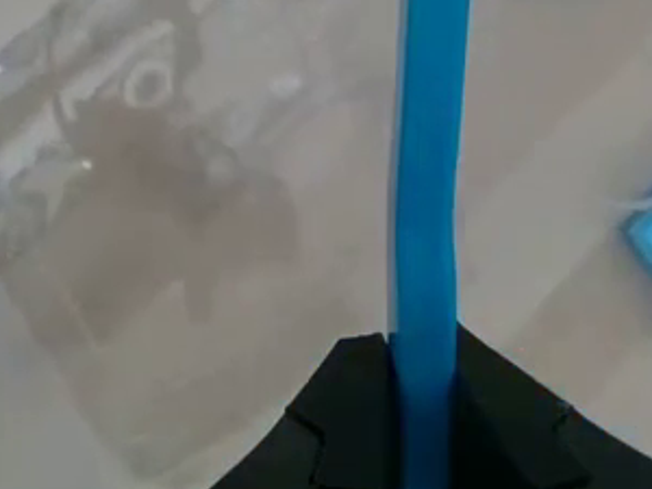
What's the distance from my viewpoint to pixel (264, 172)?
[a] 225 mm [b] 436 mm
a
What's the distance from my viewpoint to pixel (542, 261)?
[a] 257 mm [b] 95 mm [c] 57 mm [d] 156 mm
a
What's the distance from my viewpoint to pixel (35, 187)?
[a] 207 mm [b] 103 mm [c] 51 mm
a
